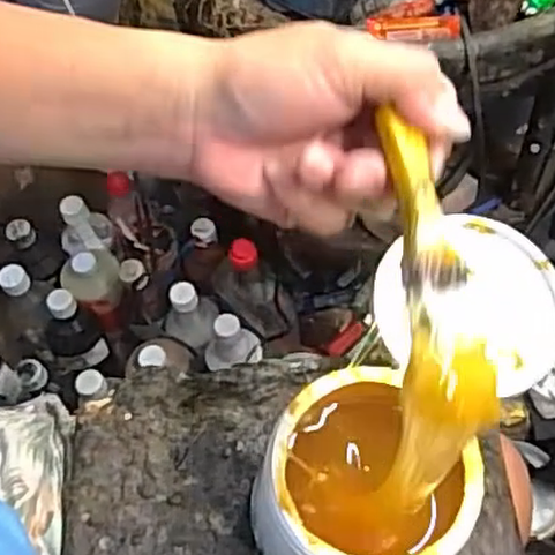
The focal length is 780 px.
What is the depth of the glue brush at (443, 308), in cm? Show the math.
Edges: (392, 108), (405, 511)
True size across the view ≈ 15.2 cm
Apparent size = √((405 - 392)² + (511 - 108)²) = 403 px
Distance = focal length × true size / apparent size = 780 × 15.2 / 403 = 29.4 cm
